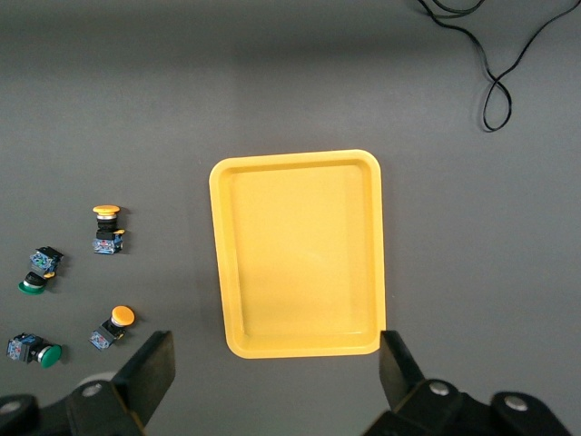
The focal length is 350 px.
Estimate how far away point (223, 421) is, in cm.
64.8
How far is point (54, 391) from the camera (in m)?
0.661
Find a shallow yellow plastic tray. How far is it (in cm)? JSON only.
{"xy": [218, 235], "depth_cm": 56.1}
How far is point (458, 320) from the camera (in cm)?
59.0
